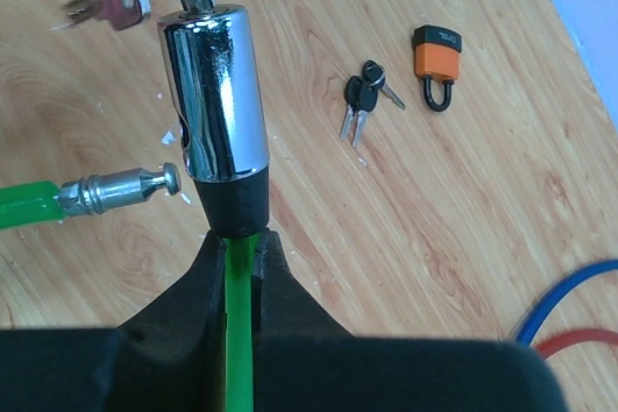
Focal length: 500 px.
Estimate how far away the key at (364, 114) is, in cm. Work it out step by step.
Actual size: about 4.6 cm
Edges: (360, 140), (369, 83)
Size in pixels = sqrt((369 - 360)^2 + (140 - 83)^2) = 58 px
Depth = focal length * actual size / size in pixels = 500 * 4.6 / 58 = 39.7 cm
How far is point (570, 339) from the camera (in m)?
0.491
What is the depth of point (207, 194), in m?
0.126
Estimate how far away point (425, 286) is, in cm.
41.8
